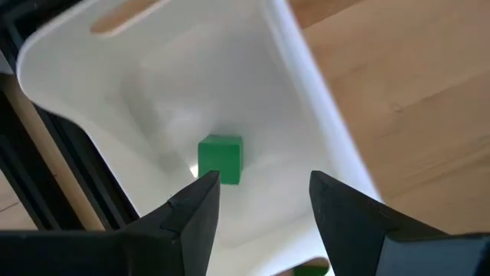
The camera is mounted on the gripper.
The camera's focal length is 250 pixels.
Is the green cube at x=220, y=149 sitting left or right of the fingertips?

left

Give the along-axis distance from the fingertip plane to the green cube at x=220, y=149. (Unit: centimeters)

6.8 cm

